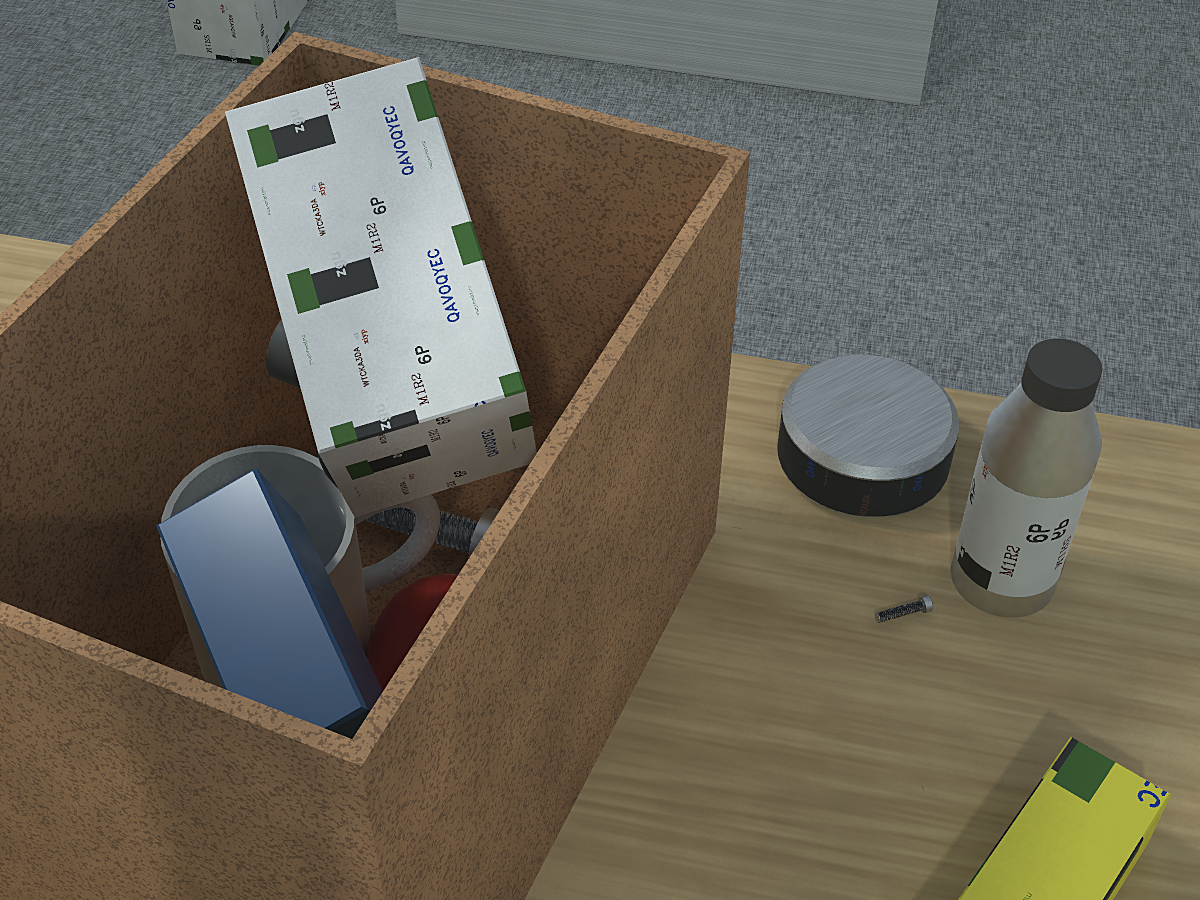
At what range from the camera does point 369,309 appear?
542mm

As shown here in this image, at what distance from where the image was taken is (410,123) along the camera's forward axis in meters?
0.563

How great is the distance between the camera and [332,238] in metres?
0.550

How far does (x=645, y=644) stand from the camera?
723 mm

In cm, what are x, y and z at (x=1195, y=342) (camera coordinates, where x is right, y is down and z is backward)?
(79.9, -14.4, -223.4)

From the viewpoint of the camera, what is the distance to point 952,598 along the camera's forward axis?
0.765 m

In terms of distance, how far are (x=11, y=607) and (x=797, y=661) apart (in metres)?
0.370

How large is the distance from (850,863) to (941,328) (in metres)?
1.651

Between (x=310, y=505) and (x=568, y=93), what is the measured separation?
6.691ft

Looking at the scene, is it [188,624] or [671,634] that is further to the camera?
[671,634]

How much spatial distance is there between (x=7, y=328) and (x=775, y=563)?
0.368 metres

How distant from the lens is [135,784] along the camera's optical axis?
0.512 meters

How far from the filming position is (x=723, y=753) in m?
0.706

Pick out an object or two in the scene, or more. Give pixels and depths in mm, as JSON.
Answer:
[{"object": "box", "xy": [382, 288], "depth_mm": 544}, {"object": "block", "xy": [269, 606], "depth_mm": 549}]

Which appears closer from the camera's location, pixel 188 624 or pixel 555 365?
pixel 188 624

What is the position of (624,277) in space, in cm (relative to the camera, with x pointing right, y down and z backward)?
(1.0, -7.2, -69.6)

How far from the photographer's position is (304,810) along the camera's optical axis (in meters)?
0.475

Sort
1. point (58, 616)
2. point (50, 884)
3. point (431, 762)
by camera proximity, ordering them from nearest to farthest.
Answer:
point (431, 762), point (50, 884), point (58, 616)
